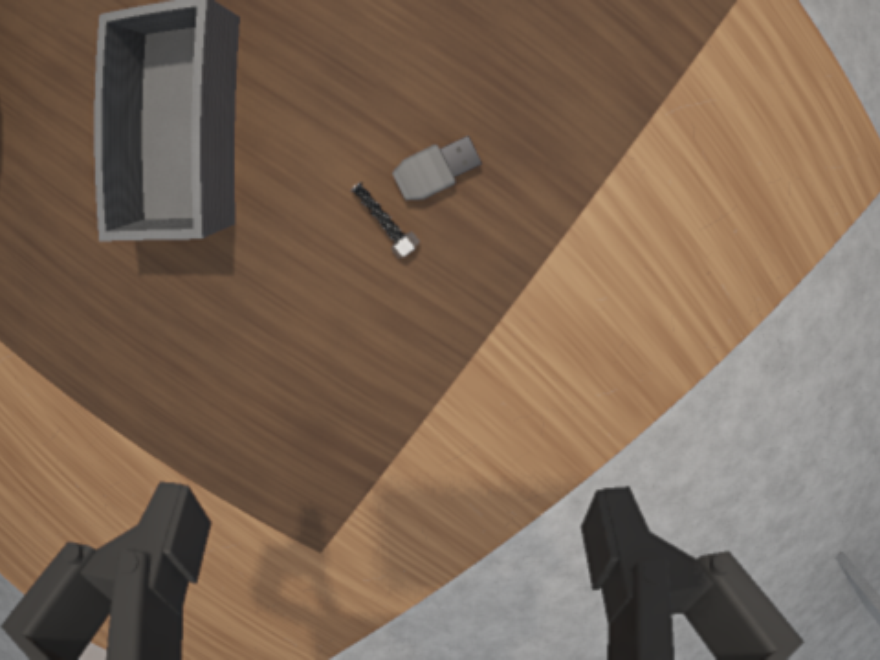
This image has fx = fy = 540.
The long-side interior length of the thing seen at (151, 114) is 78 mm.
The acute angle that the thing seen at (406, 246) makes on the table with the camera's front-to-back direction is 36 deg.
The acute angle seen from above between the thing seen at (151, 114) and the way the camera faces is 5 deg.
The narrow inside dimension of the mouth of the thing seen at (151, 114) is 38 mm.
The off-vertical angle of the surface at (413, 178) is 83 deg.
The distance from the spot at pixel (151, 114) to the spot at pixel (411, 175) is 112 mm.
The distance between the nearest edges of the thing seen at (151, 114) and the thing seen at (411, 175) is 65 mm.
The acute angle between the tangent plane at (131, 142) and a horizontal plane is 90 deg.
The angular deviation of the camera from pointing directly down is 19 deg.
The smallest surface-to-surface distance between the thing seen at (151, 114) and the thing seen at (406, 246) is 49 mm.
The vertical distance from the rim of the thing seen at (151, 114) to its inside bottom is 31 mm.
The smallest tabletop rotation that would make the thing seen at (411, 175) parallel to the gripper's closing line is 26 deg.
